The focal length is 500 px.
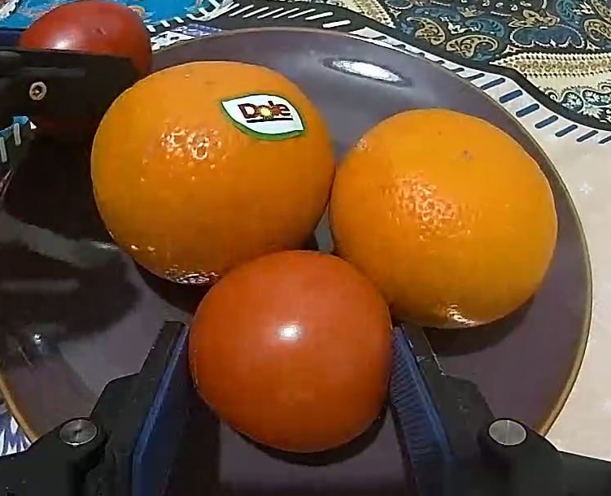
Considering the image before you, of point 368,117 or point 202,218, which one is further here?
point 368,117

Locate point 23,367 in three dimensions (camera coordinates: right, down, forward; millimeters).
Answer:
(-78, 34, 121)

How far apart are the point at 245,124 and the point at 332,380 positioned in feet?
0.201

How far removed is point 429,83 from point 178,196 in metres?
0.124

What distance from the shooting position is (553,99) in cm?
20.4

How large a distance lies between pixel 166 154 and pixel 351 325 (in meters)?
0.058

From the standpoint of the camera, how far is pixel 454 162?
12.0 centimetres

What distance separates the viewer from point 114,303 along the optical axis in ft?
0.481

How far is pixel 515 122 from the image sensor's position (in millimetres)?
175

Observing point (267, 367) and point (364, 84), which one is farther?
point (364, 84)

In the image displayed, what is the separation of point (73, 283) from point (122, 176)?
0.164 feet

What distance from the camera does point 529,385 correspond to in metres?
0.124

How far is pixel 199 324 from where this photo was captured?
11.1cm

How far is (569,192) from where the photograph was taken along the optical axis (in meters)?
0.169

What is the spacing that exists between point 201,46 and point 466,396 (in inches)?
6.72

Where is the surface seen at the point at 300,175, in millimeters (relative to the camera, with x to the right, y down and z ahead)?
(-1, -17, 120)

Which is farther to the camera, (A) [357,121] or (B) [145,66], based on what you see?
(A) [357,121]

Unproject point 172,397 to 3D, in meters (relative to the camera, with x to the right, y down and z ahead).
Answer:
(-0.026, 0.030, 0.094)

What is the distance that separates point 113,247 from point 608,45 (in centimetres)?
26.0

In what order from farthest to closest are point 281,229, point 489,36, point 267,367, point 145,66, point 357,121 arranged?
point 489,36 > point 357,121 > point 145,66 > point 281,229 > point 267,367

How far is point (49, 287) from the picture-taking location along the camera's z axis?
14.2 centimetres

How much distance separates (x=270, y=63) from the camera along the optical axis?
0.643ft

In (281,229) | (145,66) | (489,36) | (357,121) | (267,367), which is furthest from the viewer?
(489,36)
